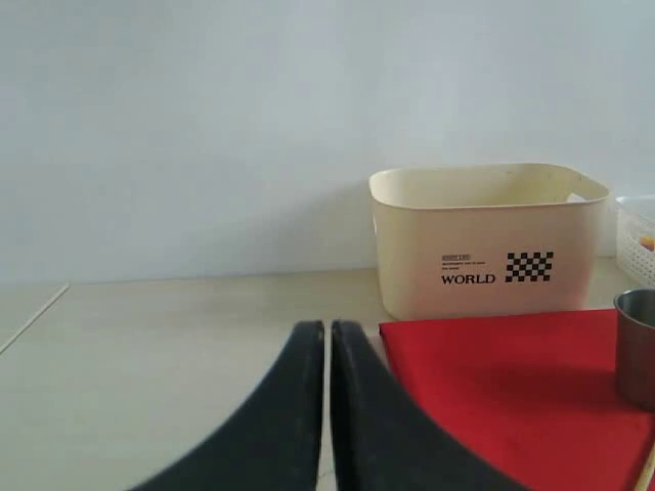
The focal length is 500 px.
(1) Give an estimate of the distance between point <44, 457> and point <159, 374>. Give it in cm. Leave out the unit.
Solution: 11.9
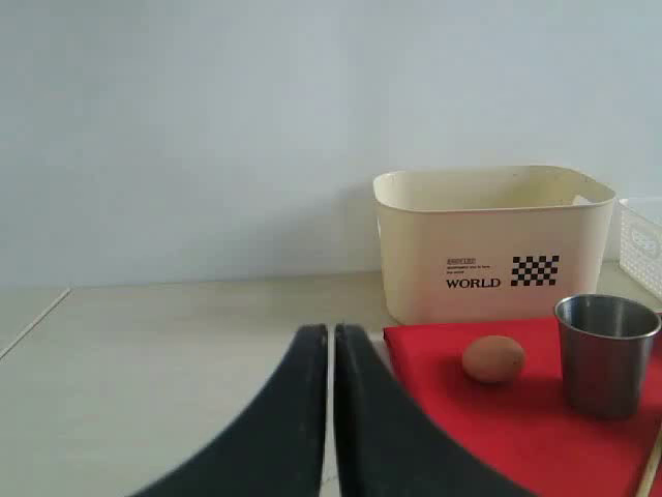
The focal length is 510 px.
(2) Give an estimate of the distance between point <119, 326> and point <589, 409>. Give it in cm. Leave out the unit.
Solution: 49.7
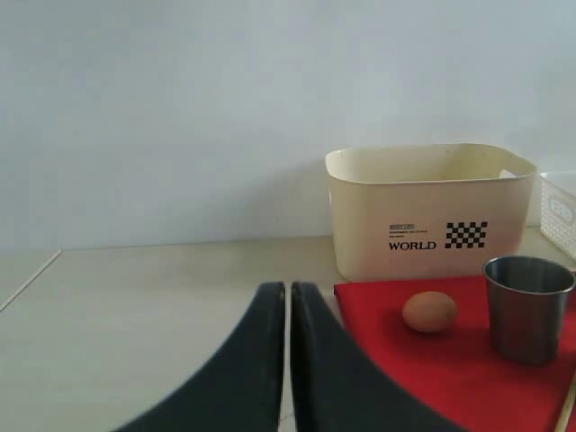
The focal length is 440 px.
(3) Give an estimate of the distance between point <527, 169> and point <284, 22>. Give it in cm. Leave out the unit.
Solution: 37.5
